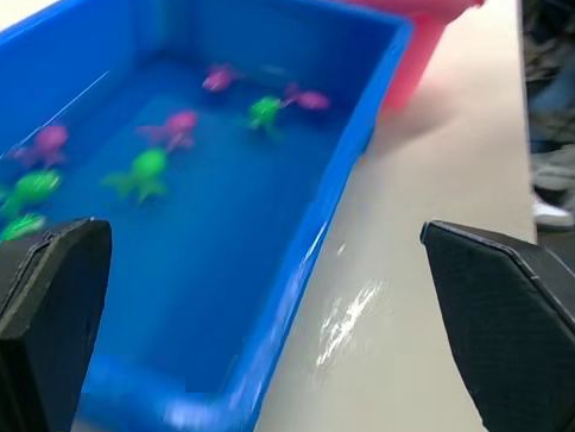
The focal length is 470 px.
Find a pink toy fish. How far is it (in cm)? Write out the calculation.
Location: (45, 149)
Edges: (34, 137), (55, 163)
Span in the image = √((55 - 34)² + (163 - 137)²) = 33 px
True span ≈ 2.0 cm
Depth = focal length × true span / span in the image = 470 × 2.0 / 33 = 28.5 cm
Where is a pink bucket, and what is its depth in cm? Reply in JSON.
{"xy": [430, 0], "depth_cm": 31.8}
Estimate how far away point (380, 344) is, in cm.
23.1
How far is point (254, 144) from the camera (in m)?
0.317
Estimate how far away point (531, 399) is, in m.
0.066
